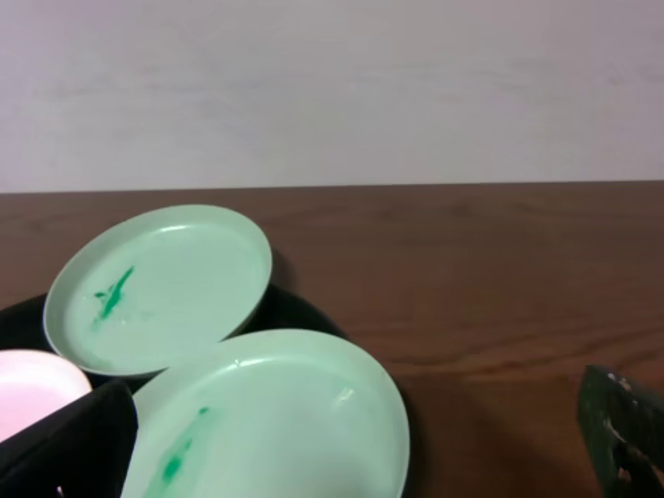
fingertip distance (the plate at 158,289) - 0.329 m
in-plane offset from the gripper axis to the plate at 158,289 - left by 0.160 m; down by 0.121 m
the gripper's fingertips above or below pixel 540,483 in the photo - above
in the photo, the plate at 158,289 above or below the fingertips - above
